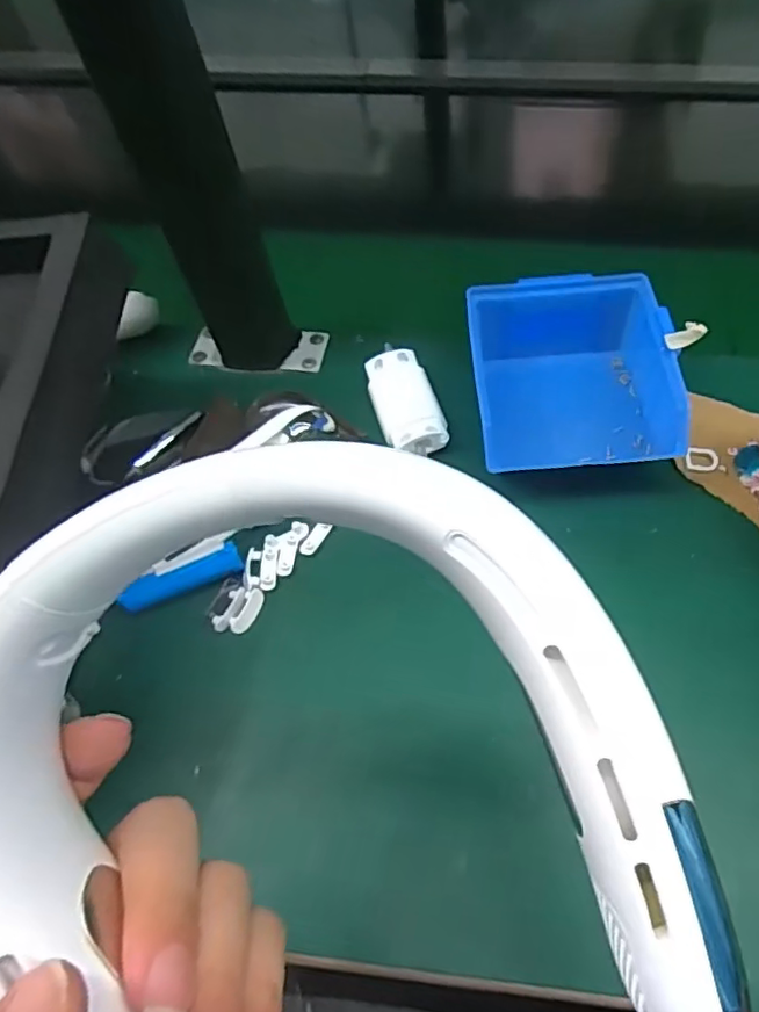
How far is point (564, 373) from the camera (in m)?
0.399
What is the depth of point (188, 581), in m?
0.380
